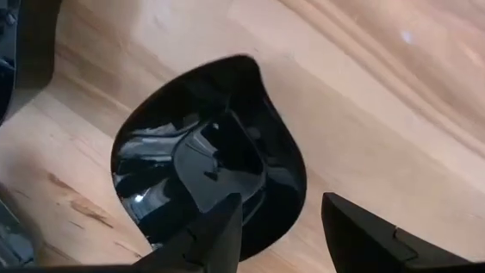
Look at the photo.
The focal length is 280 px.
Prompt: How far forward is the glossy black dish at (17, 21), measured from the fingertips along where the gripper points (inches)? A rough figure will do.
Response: 1 inch

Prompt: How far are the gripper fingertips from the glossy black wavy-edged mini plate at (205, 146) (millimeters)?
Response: 41 millimeters

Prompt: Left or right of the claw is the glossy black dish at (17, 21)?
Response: left

